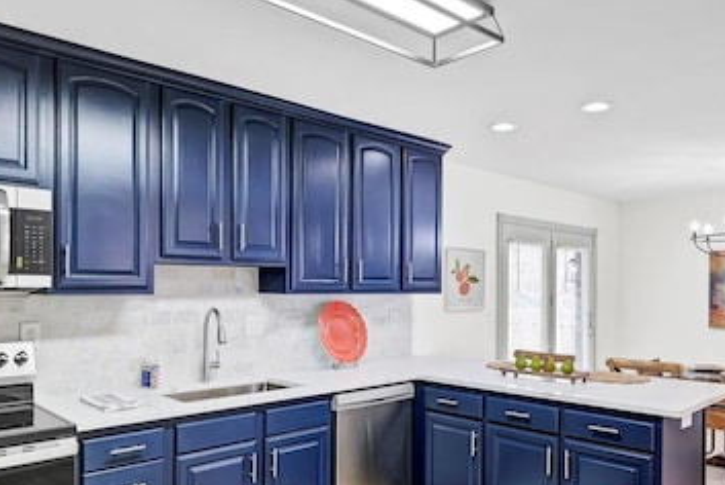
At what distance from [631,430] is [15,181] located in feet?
9.47

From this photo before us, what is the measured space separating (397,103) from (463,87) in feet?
1.44

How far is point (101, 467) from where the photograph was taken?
2444mm

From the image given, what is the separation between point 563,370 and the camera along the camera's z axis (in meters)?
3.53

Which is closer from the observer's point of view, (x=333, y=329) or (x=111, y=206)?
(x=111, y=206)

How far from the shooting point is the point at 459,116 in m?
3.80

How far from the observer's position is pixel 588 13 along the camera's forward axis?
7.99 ft

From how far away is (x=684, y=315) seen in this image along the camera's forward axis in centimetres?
675

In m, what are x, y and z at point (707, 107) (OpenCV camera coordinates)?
(1.93, -0.74, 3.60)

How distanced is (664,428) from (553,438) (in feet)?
1.81

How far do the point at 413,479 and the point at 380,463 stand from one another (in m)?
0.34

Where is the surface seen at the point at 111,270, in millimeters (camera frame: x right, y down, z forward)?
(-1123, 133, 2836)

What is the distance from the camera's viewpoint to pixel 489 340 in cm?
531

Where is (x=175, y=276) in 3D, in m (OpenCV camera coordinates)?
(-1.00, 0.19, 3.39)

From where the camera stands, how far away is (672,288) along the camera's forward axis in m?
6.88

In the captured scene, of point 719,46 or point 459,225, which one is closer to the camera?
point 719,46

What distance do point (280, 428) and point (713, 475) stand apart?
141 inches

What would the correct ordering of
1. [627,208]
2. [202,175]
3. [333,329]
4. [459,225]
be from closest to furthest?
[202,175]
[333,329]
[459,225]
[627,208]

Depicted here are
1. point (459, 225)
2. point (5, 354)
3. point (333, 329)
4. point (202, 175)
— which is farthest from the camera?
point (459, 225)

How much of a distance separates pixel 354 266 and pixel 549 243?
2955 millimetres

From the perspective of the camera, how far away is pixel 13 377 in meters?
2.64

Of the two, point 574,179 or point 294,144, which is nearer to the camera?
point 294,144

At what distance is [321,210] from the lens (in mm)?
3759
